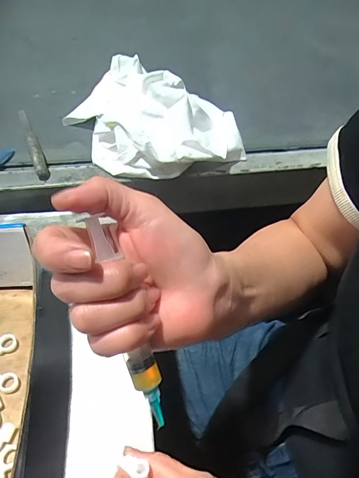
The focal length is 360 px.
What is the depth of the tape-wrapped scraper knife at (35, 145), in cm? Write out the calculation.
Edges: (23, 110), (45, 181)
Physical size across the view: about 10.9 cm
Size in the image = sqrt((45 - 23)^2 + (181 - 110)^2) = 74 px
Distance from the camera = focal length * physical size / size in the image = 360 * 10.9 / 74 = 53.0 cm
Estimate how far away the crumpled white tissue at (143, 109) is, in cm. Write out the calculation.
Edges: (62, 120), (235, 120)
Physical size across the view: about 25.6 cm
Size in the image = 235 - 62 = 173 px
Distance from the camera = focal length * physical size / size in the image = 360 * 25.6 / 173 = 53.3 cm
